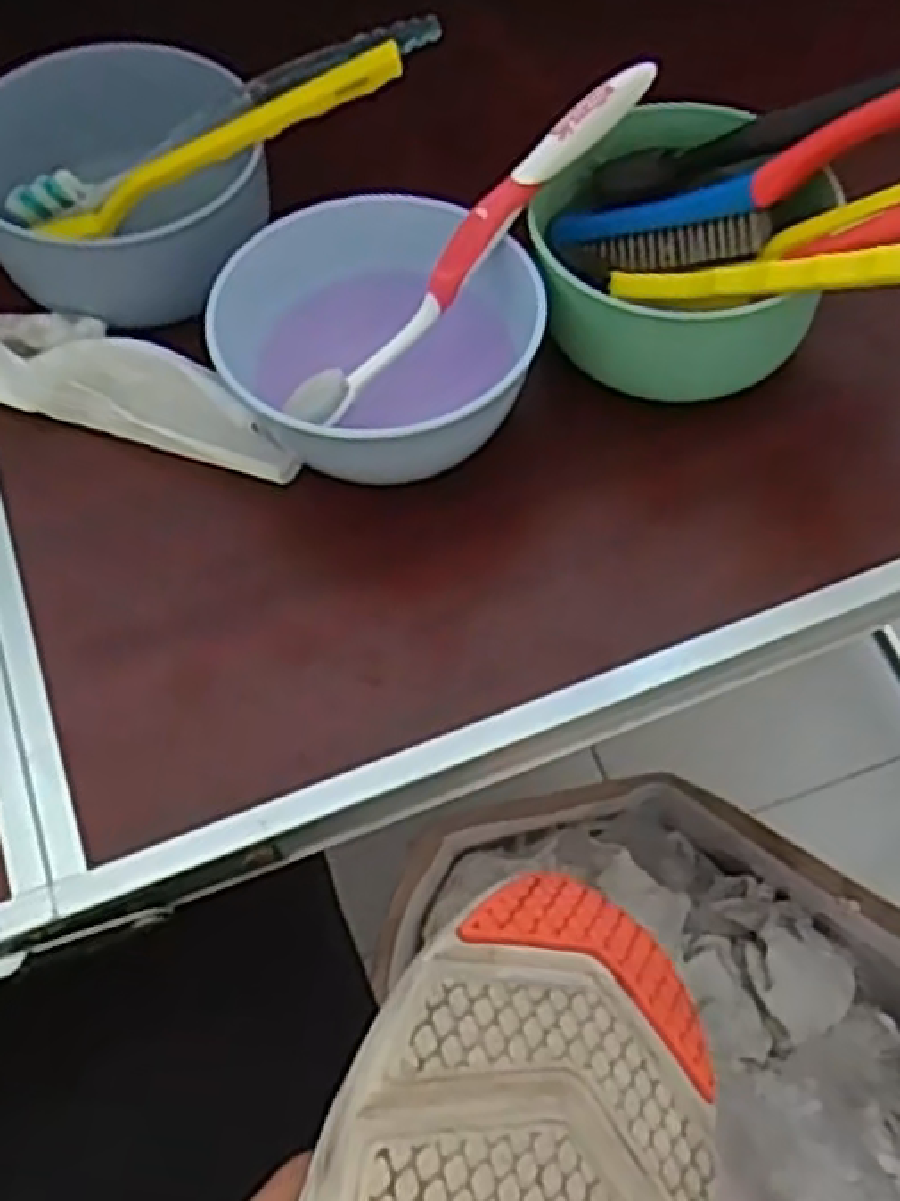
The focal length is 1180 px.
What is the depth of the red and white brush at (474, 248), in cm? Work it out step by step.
Edges: (655, 62), (302, 421)
Actual size across the view ≈ 17.8 cm
Size in the image = √((655 - 302)² + (421 - 62)²) = 503 px
Depth = focal length · actual size / size in the image = 1180 · 17.8 / 503 = 41.8 cm
